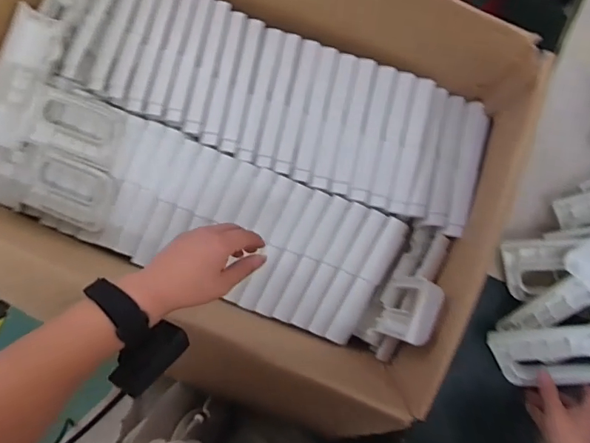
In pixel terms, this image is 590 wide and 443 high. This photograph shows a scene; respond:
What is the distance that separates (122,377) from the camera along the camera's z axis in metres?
0.42

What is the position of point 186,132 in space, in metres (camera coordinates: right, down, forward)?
(-0.167, -0.136, 0.729)

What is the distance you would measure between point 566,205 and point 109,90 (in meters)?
0.69

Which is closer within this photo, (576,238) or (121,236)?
(576,238)

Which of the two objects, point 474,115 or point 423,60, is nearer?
point 423,60

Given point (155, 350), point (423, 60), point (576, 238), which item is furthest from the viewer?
point (423, 60)

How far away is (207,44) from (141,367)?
50.6cm

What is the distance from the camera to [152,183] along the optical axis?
726mm

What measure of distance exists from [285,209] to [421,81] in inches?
11.10

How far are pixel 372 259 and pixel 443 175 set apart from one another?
0.17 metres

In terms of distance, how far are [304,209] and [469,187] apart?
0.25 metres

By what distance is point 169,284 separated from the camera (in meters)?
0.41

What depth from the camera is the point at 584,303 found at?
553 millimetres

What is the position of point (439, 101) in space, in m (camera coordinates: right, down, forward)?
(0.224, -0.186, 0.721)

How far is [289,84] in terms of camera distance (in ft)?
2.37

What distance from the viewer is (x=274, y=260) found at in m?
0.71

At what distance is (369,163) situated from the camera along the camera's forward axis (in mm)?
716

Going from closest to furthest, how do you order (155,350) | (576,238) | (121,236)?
(155,350) → (576,238) → (121,236)

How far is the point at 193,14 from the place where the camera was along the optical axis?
0.72 meters

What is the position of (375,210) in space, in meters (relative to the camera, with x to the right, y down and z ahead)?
(0.123, -0.017, 0.709)

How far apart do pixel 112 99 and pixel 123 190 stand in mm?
151

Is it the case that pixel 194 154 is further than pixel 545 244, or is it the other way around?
pixel 194 154

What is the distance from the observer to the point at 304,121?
723mm
